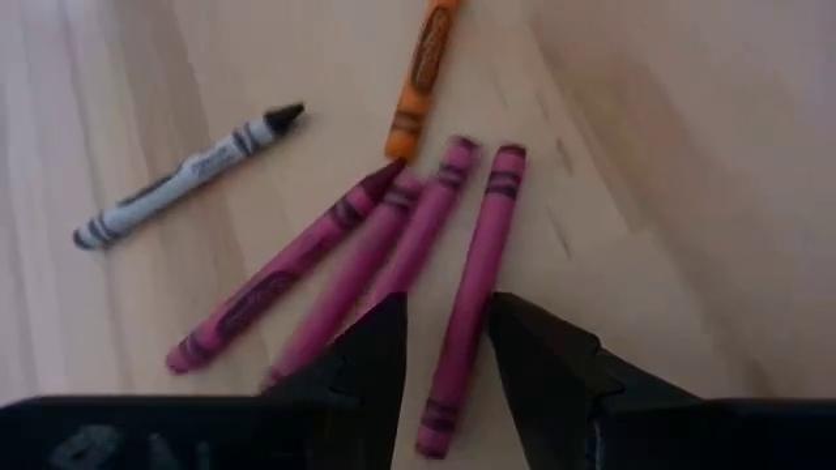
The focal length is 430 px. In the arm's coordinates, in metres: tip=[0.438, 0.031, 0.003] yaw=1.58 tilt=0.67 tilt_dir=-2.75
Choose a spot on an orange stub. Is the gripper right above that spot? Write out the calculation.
Orange stub: at (416, 93)
Going straight down, the gripper lands at: (460, 312)
Error right in the picture ≈ -0.009 m
Error up in the picture ≈ 0.061 m
Picture right, in the arm's axes = (cos(yaw), sin(yaw)) = (cos(1.58), sin(1.58)) = (-0.009, 1.000)
Picture up, in the arm's axes = (-sin(yaw), cos(yaw)) = (-1.000, -0.009)
Move = error right × picture right + error up × picture up = -0.009 × (-0.009, 1.000) + 0.061 × (-1.000, -0.009) = (-0.061, -0.010) m
Target = tip + move = (0.438, 0.031) + (-0.061, -0.010) = (0.377, 0.021) m
Length of the move = √((-0.061)² + (-0.010)²) = 0.062 m
Lined up (within 0.02 m)? 0.062 ≥ 0.02, so no
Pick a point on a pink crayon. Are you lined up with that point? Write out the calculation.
Pink crayon: at (311, 337)
Going straight down, the gripper lands at: (460, 312)
Error right in the picture ≈ -0.042 m
Error up in the picture ≈ -0.006 m
Picture right, in the arm's axes = (cos(yaw), sin(yaw)) = (cos(1.58), sin(1.58)) = (-0.009, 1.000)
Picture up, in the arm's axes = (-sin(yaw), cos(yaw)) = (-1.000, -0.009)
Move = error right × picture right + error up × picture up = -0.042 × (-0.009, 1.000) + (-0.006) × (-1.000, -0.009) = (0.006, -0.042) m
Target = tip + move = (0.438, 0.031) + (0.006, -0.042) = (0.444, -0.011) m
Length of the move = √(0.006² + (-0.042)²) = 0.042 m
Lined up (within 0.02 m)? 0.042 ≥ 0.02, so no
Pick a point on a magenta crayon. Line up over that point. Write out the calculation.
Magenta crayon: at (303, 253)
Going straight down, the gripper lands at: (460, 312)
Error right in the picture ≈ -0.045 m
Error up in the picture ≈ 0.017 m
Picture right, in the arm's axes = (cos(yaw), sin(yaw)) = (cos(1.58), sin(1.58)) = (-0.009, 1.000)
Picture up, in the arm's axes = (-sin(yaw), cos(yaw)) = (-1.000, -0.009)
Move = error right × picture right + error up × picture up = -0.045 × (-0.009, 1.000) + 0.017 × (-1.000, -0.009) = (-0.017, -0.045) m
Target = tip + move = (0.438, 0.031) + (-0.017, -0.045) = (0.421, -0.014) m
Length of the move = √((-0.017)² + (-0.045)²) = 0.048 m
Lined up before moving (within 0.02 m)? 0.048 ≥ 0.02, so no
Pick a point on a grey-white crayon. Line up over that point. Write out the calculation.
Grey-white crayon: at (263, 131)
Going straight down, the gripper lands at: (460, 312)
Error right in the picture ≈ -0.061 m
Error up in the picture ≈ 0.059 m
Picture right, in the arm's axes = (cos(yaw), sin(yaw)) = (cos(1.58), sin(1.58)) = (-0.009, 1.000)
Picture up, in the arm's axes = (-sin(yaw), cos(yaw)) = (-1.000, -0.009)
Move = error right × picture right + error up × picture up = -0.061 × (-0.009, 1.000) + 0.059 × (-1.000, -0.009) = (-0.058, -0.062) m
Target = tip + move = (0.438, 0.031) + (-0.058, -0.062) = (0.380, -0.031) m
Length of the move = √((-0.058)² + (-0.062)²) = 0.085 m
Lined up before moving (within 0.02 m)? 0.085 ≥ 0.02, so no
